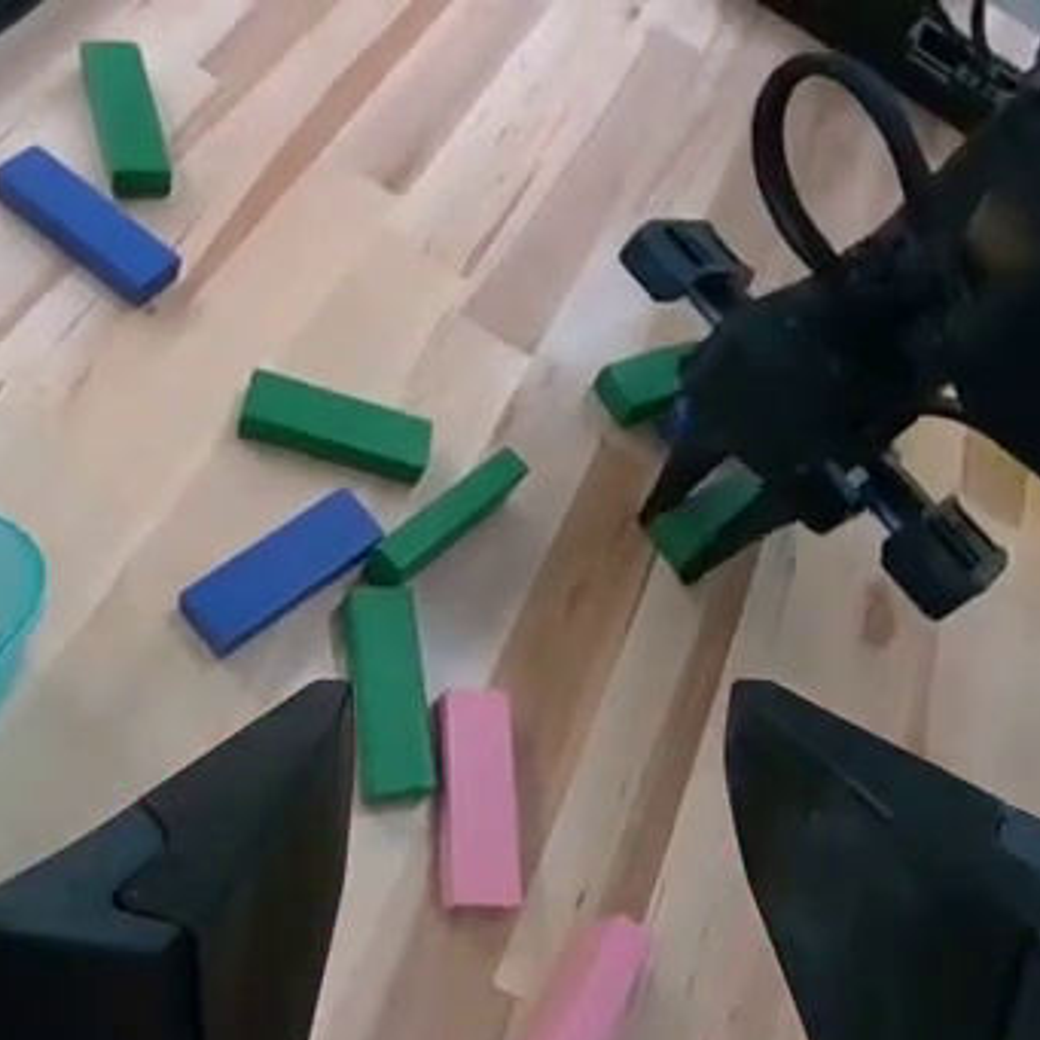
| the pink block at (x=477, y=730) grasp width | 0.027 metres |
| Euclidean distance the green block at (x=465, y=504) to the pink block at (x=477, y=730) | 0.086 metres |
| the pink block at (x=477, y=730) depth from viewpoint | 0.349 metres |
